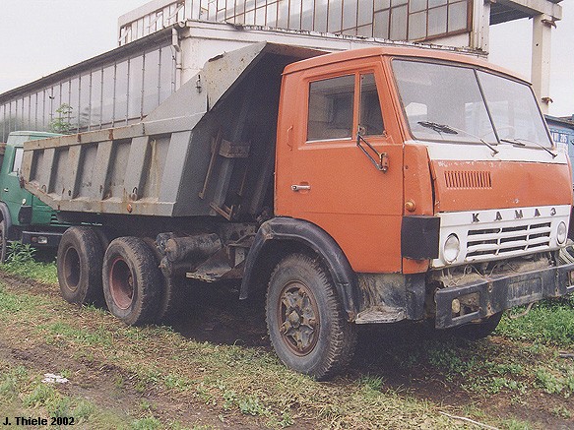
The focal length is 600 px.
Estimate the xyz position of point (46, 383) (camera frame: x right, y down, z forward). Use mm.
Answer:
(-1823, 1278, 4610)

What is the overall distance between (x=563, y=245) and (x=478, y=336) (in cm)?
124

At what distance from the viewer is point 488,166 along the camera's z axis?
4335 mm

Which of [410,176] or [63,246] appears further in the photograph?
[63,246]

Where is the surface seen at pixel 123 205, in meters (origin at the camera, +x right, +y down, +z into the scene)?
(-1.80, -0.11, 6.66)

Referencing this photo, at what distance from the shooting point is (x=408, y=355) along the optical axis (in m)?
5.26

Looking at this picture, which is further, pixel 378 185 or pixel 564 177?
pixel 564 177

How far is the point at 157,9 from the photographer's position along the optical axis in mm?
25034

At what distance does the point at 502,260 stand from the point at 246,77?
2.75 metres

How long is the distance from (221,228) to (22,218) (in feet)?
16.7

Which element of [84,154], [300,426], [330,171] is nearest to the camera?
[300,426]

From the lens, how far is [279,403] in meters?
4.21

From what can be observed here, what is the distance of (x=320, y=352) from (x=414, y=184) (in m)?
1.49

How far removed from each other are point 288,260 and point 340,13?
46.3 feet

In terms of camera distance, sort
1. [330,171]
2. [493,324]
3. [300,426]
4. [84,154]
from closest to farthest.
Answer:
[300,426], [330,171], [493,324], [84,154]

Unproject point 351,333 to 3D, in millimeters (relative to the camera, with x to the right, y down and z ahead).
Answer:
(484, 880, 4485)

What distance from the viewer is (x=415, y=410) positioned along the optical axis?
4.03 m

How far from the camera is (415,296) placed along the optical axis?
13.3 feet

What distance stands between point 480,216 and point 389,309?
92 cm

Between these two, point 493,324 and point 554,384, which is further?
point 493,324

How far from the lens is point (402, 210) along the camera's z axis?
4.05 metres

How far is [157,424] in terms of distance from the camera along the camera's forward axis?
3806mm

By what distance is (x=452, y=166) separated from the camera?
4.11 meters
